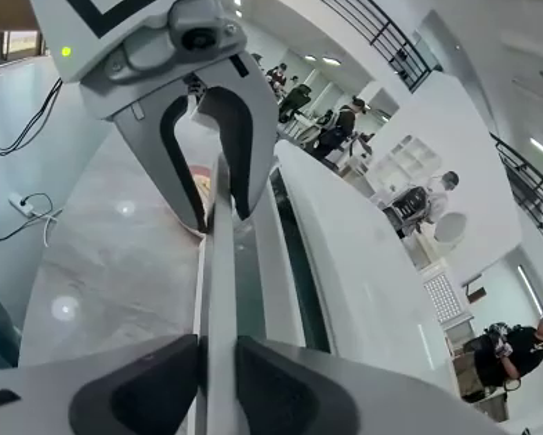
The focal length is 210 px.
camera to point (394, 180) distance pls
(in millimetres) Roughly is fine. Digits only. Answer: 3870
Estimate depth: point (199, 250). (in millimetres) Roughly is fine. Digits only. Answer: 417
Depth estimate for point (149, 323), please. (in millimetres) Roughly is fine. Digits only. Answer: 256
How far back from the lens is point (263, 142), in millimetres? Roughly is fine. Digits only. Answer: 140
